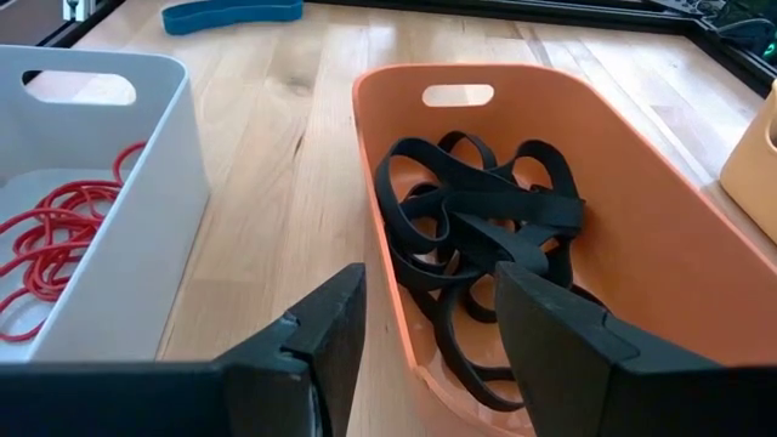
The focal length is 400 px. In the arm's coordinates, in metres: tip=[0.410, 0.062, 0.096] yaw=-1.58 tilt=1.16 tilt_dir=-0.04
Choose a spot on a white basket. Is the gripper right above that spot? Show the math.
White basket: at (63, 138)
Spot straight below the gripper: (393, 413)
Offset right in the picture ≈ -0.205 m
Offset up in the picture ≈ 0.139 m
Picture right, in the arm's axes = (cos(yaw), sin(yaw)) = (cos(-1.58), sin(-1.58)) = (-0.009, -1.000)
Picture up, in the arm's axes = (-sin(yaw), cos(yaw)) = (1.000, -0.009)
Move = offset right * picture right + offset up * picture up = -0.205 * (-0.009, -1.000) + 0.139 * (1.000, -0.009) = (0.141, 0.204) m
New position = tip + move = (0.410, 0.062) + (0.141, 0.204) = (0.551, 0.266) m
Distance to move = sqrt(0.141^2 + 0.204^2) = 0.248 m
Lined up (within 0.02 m)? 0.248 >= 0.02, so no
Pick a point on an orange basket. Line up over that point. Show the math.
Orange basket: at (668, 262)
Spot straight below the gripper: (393, 413)
Offset right in the picture ≈ 0.132 m
Offset up in the picture ≈ 0.058 m
Picture right, in the arm's axes = (cos(yaw), sin(yaw)) = (cos(-1.58), sin(-1.58)) = (-0.009, -1.000)
Picture up, in the arm's axes = (-sin(yaw), cos(yaw)) = (1.000, -0.009)
Move = offset right * picture right + offset up * picture up = 0.132 * (-0.009, -1.000) + 0.058 * (1.000, -0.009) = (0.057, -0.133) m
New position = tip + move = (0.410, 0.062) + (0.057, -0.133) = (0.467, -0.071) m
Distance to move = sqrt(0.057^2 + (-0.133)^2) = 0.145 m
Lined up already (within 0.02 m)? 0.145 >= 0.02, so no
